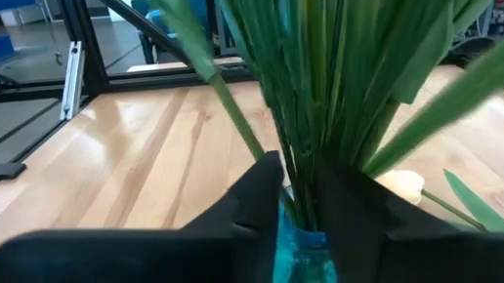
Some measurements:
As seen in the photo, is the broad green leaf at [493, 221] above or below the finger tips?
below
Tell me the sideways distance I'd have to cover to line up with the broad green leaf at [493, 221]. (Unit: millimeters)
172 mm to the right
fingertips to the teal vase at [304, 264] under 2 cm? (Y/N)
N
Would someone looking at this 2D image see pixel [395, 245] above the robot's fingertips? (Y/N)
N
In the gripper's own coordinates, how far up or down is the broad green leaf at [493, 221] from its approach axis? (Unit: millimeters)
120 mm down
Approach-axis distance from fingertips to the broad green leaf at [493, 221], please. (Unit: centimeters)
11.3 cm
